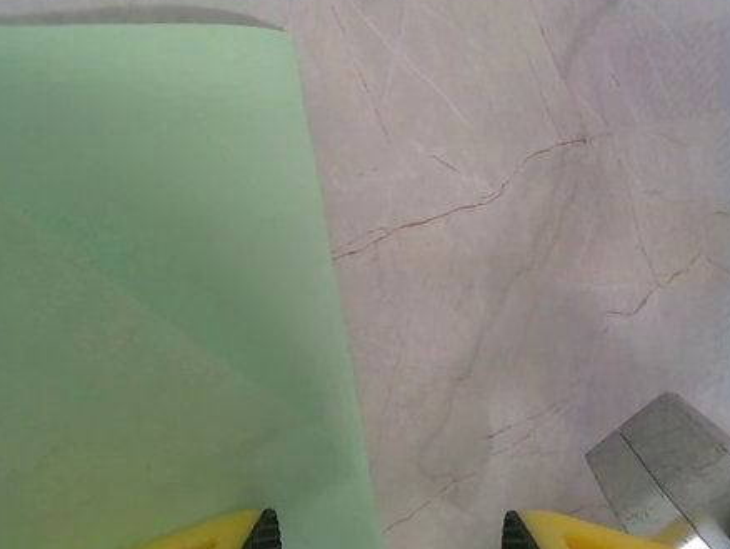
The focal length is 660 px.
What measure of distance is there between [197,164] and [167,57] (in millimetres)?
14

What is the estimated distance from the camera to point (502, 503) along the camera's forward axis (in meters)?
0.140

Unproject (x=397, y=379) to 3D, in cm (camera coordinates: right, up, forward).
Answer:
(0.6, -1.9, 11.7)

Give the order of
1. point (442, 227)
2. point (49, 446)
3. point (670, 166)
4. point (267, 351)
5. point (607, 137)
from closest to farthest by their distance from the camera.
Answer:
point (49, 446), point (267, 351), point (442, 227), point (607, 137), point (670, 166)

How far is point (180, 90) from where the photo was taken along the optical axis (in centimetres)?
8.8

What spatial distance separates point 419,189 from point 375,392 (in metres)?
0.037

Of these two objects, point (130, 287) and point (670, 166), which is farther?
point (670, 166)

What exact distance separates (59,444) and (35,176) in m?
0.032

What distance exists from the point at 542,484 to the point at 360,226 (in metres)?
0.082

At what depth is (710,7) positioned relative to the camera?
0.689ft

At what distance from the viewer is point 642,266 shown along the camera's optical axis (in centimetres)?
18.2

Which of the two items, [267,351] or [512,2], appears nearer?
[267,351]

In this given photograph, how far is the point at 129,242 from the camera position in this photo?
0.084 meters

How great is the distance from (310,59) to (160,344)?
49 mm

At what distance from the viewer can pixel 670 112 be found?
19.2 centimetres

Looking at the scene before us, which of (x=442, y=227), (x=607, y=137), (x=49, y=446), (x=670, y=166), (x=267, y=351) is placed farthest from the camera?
(x=670, y=166)

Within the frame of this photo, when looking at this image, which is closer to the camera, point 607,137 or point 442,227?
point 442,227

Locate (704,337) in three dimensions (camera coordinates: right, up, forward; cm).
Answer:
(11.4, -2.1, 21.5)

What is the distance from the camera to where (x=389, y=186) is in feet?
0.375

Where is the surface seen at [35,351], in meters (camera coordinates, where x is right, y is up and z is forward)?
(-0.038, -0.009, 0.077)

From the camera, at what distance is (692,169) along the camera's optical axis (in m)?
0.204

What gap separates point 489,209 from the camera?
134 mm

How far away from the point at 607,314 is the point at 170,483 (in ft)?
0.401
